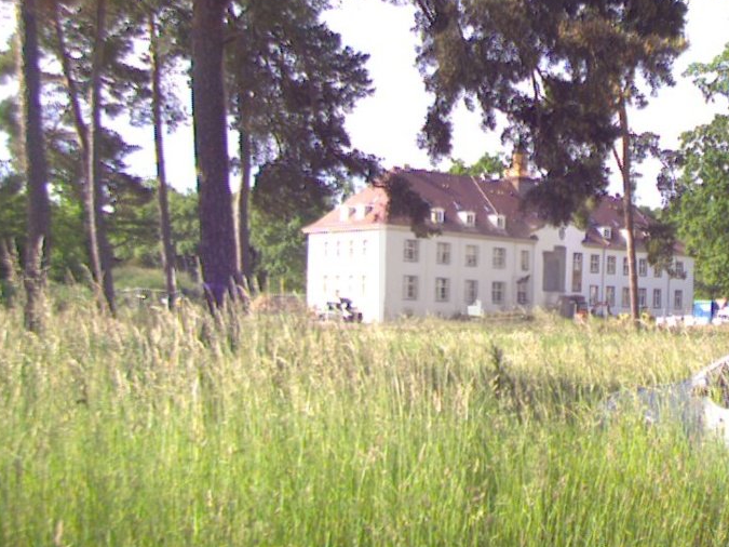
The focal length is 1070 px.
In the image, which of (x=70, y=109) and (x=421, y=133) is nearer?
(x=421, y=133)

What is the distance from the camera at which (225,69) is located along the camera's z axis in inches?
349

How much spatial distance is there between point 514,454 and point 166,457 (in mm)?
1510

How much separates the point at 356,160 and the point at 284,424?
8015 millimetres

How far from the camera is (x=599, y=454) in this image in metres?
5.10

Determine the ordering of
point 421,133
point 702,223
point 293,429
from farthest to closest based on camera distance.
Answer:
point 702,223 → point 421,133 → point 293,429

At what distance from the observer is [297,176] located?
1338 centimetres

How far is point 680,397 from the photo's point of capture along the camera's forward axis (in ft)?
17.8

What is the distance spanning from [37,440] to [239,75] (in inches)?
208

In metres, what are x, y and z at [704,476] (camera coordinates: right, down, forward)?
(1.71, 0.98, 5.17)

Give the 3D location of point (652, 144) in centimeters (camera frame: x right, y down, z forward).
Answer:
(1722, -745, 6251)

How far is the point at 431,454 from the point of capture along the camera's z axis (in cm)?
472

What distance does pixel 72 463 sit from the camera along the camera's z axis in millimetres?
3844

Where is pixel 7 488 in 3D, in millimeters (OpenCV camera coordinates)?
(-1304, 774, 4251)

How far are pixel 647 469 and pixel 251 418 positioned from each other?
204 cm

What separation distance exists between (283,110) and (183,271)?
64.4 metres

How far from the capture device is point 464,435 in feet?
16.4

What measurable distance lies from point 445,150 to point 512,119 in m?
2.67

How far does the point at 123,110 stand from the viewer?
5570cm

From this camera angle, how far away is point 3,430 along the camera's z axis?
4.04 metres

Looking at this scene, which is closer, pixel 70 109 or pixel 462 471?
pixel 462 471

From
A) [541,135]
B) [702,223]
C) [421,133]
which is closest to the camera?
[541,135]

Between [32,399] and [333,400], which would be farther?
[333,400]
